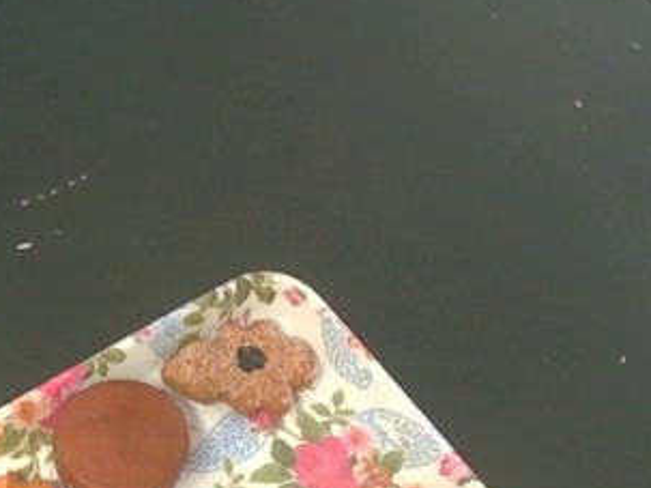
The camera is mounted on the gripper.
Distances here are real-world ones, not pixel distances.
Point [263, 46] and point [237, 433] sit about 0.202 m from each other.
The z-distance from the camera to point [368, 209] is 0.411 m.
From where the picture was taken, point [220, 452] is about 0.322 m away.
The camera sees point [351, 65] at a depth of 0.461 m.
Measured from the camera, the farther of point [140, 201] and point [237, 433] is point [140, 201].
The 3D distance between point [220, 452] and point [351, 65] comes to 0.216 m.
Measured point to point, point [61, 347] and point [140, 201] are 0.075 m apart.
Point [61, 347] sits 0.333 m from the camera.
